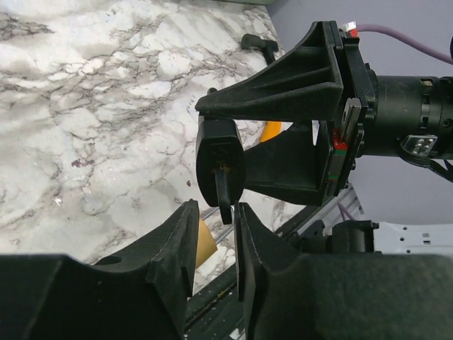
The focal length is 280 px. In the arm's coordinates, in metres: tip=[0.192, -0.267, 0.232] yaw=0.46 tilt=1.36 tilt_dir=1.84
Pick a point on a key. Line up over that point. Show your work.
Key: at (224, 192)
Where the gripper would land: (216, 208)
Error right in the image ~ 0.003 m
Error up in the image ~ 0.009 m
Image right, in the arm's axes = (cos(yaw), sin(yaw)) = (cos(0.46), sin(0.46)) = (0.896, 0.444)
Image up, in the arm's axes = (-sin(yaw), cos(yaw)) = (-0.444, 0.896)
Move = error right * image right + error up * image up = 0.003 * (0.896, 0.444) + 0.009 * (-0.444, 0.896) = (-0.001, 0.009) m
New position = tip + move = (0.192, -0.267) + (-0.001, 0.009) = (0.191, -0.258) m
Length of the move = sqrt((-0.001)**2 + 0.009**2) = 0.009 m
Lined up to begin with (within 0.02 m)? 0.009 < 0.02, so yes
